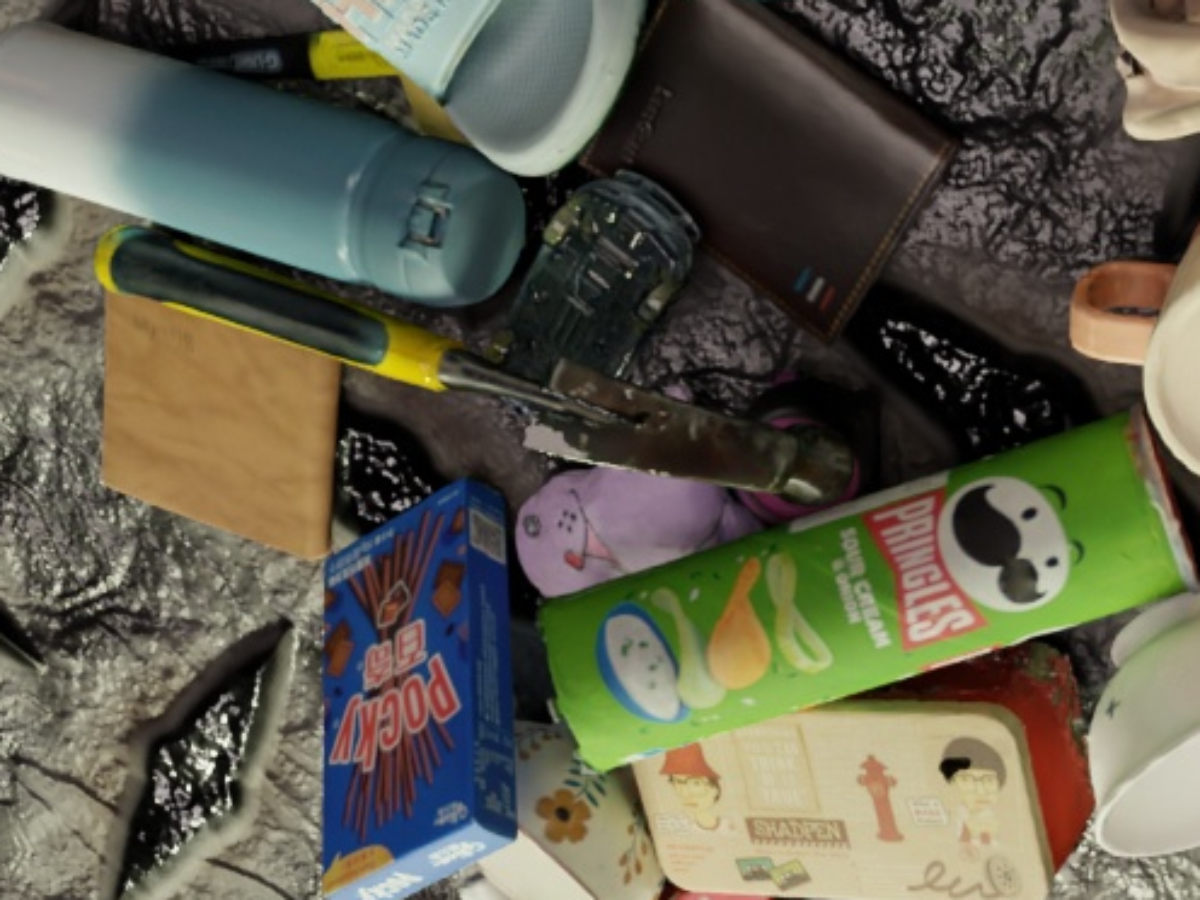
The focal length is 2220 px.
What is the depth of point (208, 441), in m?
0.93
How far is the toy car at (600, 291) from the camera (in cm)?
84.8
